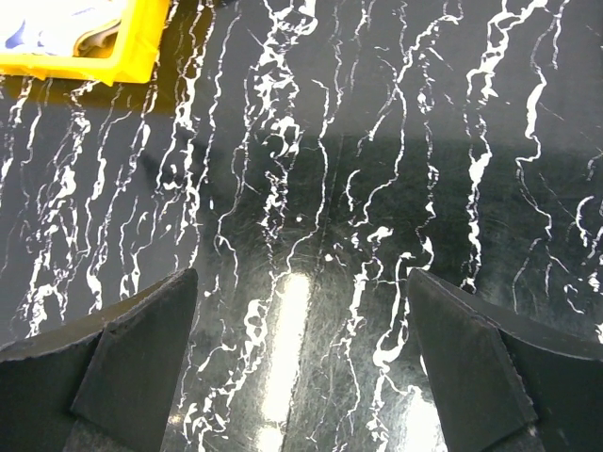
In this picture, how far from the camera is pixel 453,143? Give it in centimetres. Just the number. 32.8
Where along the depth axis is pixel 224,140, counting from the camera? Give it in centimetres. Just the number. 40.6
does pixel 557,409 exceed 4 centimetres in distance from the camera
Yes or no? Yes.
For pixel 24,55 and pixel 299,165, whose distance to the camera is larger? pixel 24,55
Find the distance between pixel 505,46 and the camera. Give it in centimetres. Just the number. 32.5
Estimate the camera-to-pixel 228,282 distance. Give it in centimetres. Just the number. 38.1
